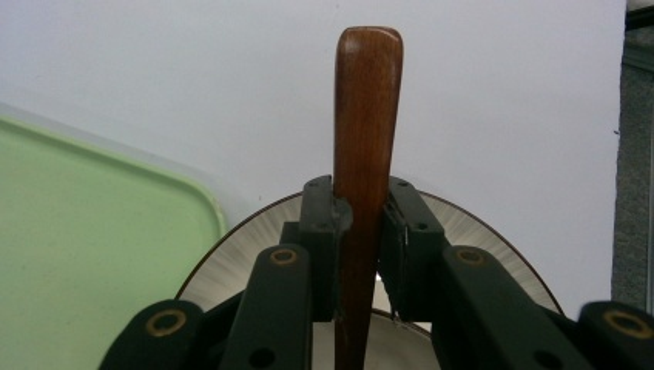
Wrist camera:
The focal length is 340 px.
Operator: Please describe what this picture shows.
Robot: A dark robotic gripper grasps an upright brown wooden object above a round, dark-rimmed dish on a white surface, with a light green tray to the left.
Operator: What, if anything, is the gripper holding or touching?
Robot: A brown wooden handle.
Operator: Could you check which is nearer to the camera, the plate @ 477,232 or the wooden handle @ 367,116? Reply in plain English.
Robot: The wooden handle, it seems.
